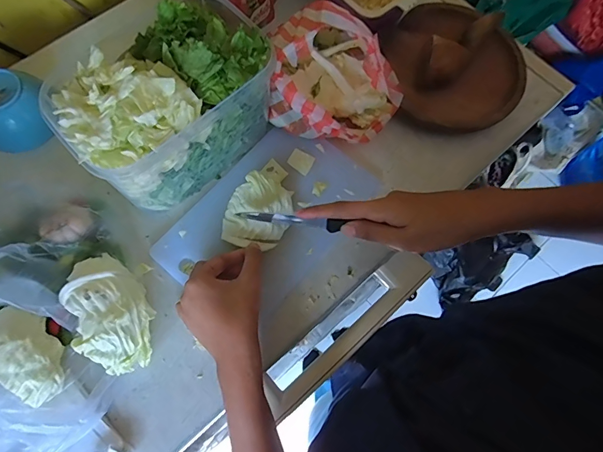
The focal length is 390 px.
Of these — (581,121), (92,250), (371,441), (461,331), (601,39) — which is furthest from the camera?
(581,121)

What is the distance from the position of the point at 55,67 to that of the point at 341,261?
462 millimetres

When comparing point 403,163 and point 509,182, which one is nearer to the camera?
point 403,163

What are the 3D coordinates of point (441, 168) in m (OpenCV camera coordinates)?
(0.177, -0.073, 0.504)

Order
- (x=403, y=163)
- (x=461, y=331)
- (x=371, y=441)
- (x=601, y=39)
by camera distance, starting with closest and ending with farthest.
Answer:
(x=371, y=441)
(x=461, y=331)
(x=403, y=163)
(x=601, y=39)

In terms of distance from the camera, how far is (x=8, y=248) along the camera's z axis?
34.9 centimetres

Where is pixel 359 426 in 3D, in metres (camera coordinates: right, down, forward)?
(0.043, 0.148, 0.290)

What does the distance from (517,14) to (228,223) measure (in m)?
1.466

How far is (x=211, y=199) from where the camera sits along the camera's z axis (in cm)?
44.8

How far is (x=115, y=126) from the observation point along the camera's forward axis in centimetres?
32.7

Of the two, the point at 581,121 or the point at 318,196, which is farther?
the point at 581,121

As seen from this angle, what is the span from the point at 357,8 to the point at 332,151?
183 millimetres

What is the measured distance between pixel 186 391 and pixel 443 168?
1.309 feet

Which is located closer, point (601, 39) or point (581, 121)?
point (601, 39)

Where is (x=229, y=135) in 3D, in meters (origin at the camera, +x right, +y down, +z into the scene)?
(-0.076, -0.095, 0.408)

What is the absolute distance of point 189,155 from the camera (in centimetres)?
38.4

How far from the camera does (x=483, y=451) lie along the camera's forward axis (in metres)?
0.207

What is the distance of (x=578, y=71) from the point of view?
149.2 centimetres

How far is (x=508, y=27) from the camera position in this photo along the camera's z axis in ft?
4.671

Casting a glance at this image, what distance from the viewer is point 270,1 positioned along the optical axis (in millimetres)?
530

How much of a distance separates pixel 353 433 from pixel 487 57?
46.8 cm

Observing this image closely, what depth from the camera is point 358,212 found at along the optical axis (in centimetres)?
36.4

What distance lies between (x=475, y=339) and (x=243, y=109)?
0.291 m
